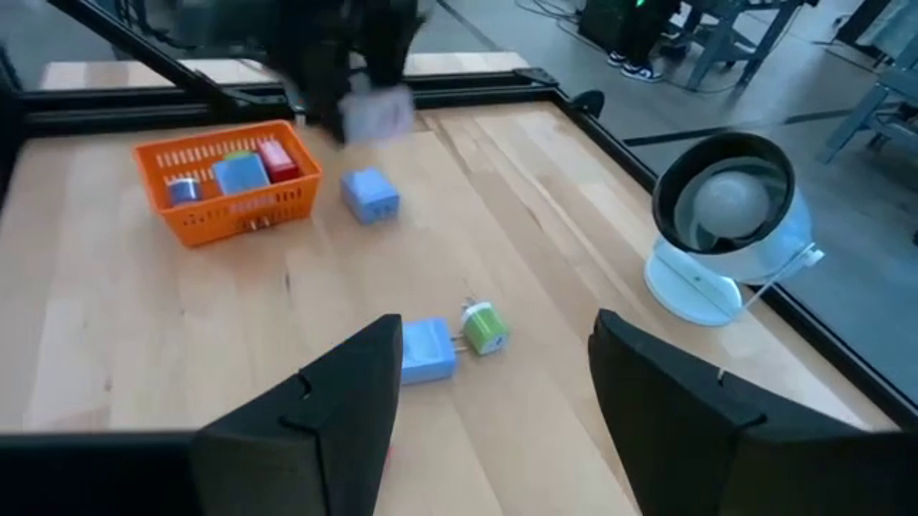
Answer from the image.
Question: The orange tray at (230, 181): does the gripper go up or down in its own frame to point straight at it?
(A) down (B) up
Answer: A

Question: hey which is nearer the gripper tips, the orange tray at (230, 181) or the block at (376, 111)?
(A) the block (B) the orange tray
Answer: A

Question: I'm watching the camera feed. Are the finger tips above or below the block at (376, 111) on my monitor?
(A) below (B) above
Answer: A

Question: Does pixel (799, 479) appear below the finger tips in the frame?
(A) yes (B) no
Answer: A

